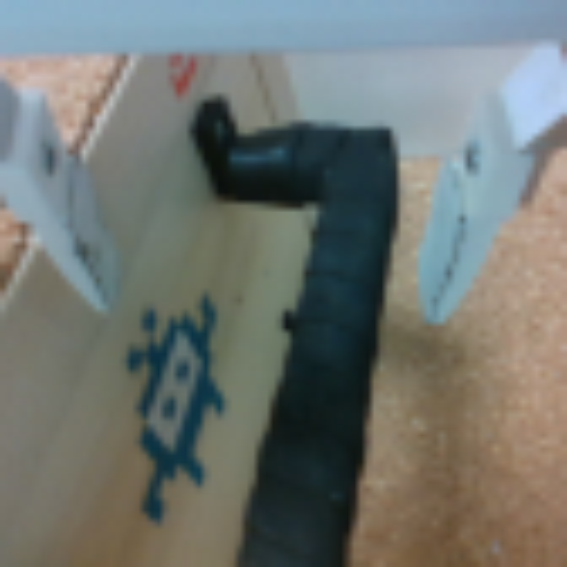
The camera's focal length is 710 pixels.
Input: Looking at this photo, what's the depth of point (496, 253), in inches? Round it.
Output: Approx. 16in.
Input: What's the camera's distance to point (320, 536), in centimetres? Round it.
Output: Approx. 18cm.
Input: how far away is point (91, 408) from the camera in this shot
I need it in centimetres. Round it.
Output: Approx. 22cm.
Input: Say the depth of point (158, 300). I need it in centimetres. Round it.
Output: Approx. 25cm.
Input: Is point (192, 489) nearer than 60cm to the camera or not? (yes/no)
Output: Yes.
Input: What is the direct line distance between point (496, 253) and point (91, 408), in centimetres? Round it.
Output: Approx. 28cm.
